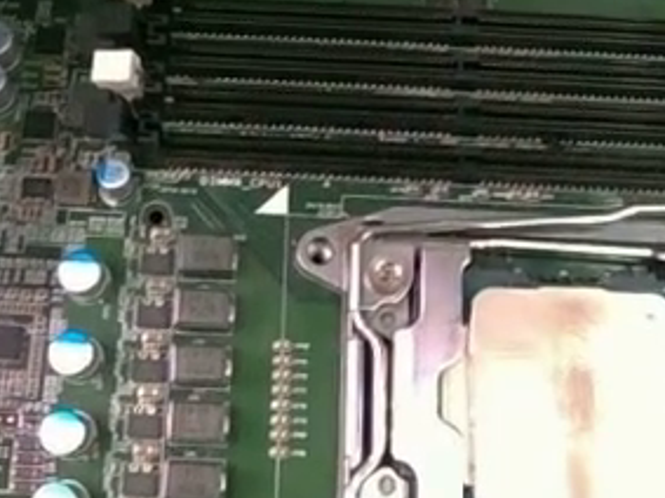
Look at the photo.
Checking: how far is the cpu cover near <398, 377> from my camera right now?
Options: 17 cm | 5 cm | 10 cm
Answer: 17 cm
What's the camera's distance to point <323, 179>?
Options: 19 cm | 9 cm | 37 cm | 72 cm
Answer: 19 cm
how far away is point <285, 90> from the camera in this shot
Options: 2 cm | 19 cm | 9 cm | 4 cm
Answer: 19 cm
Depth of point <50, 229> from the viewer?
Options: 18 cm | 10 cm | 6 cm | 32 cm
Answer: 18 cm
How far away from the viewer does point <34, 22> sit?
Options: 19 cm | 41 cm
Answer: 19 cm
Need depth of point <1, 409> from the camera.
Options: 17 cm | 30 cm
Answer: 17 cm
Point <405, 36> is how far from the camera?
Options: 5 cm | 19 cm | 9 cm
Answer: 19 cm
